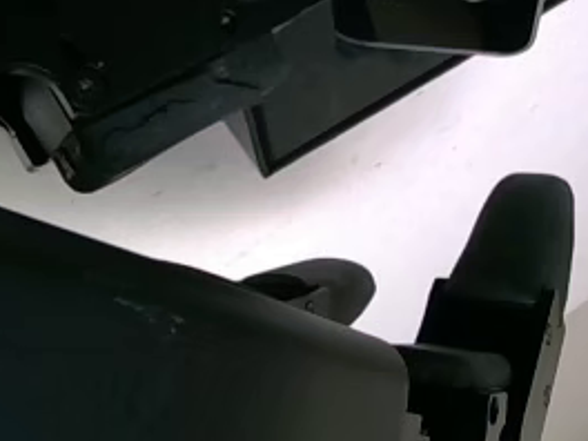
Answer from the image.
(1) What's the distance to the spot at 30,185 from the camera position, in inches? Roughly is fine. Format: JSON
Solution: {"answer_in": 8}
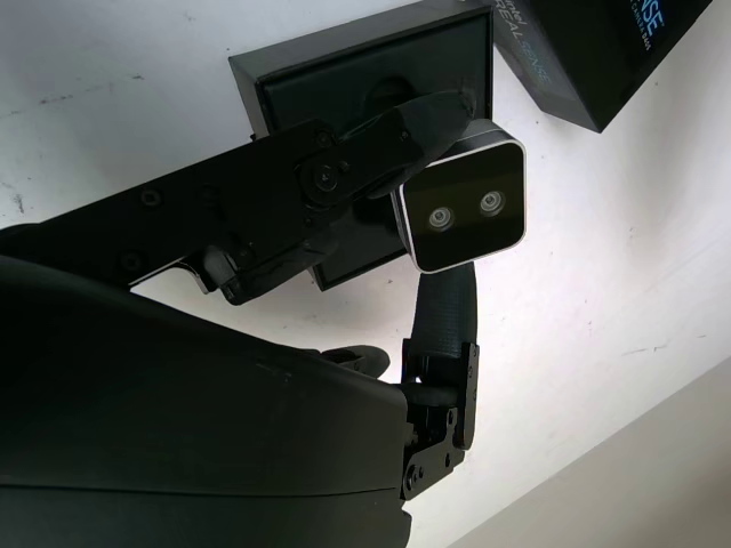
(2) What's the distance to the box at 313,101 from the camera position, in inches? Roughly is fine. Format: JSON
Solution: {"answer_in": 6}
